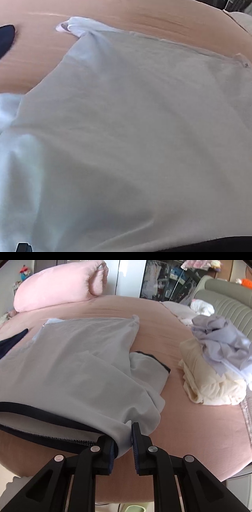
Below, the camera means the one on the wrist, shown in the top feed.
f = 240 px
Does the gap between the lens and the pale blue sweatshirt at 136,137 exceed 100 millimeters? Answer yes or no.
Yes

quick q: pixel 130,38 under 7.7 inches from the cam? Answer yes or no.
No

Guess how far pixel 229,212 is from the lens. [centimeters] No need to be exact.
About 16 centimeters

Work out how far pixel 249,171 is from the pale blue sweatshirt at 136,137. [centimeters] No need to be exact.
About 11 centimeters

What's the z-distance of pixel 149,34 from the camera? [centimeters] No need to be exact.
About 47 centimeters

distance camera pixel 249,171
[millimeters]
About 204 millimeters

